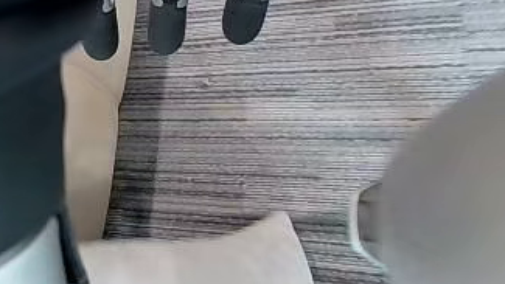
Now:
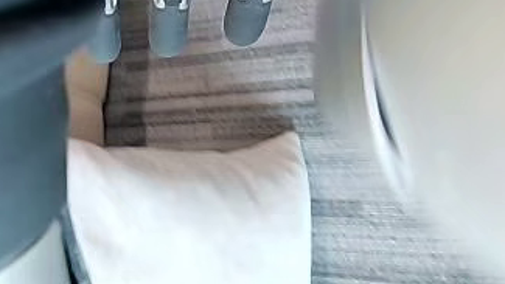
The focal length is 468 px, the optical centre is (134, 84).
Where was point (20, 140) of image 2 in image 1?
on the gripper
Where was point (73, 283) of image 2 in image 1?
on the gripper
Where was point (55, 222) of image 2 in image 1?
on the gripper
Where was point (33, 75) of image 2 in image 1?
on the gripper
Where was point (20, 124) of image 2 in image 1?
on the gripper
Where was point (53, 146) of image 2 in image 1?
on the gripper
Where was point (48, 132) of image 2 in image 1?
on the gripper
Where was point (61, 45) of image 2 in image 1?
on the gripper
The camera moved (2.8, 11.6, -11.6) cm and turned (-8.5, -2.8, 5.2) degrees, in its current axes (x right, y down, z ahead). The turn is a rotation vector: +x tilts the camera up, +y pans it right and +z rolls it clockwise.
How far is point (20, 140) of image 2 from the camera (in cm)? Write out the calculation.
Same point in image 1: it moves with the camera, so can't triangulate
Estimated depth ≈ 6.2 cm
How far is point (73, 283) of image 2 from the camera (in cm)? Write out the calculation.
Same point in image 1: it moves with the camera, so can't triangulate
Estimated depth ≈ 8.5 cm
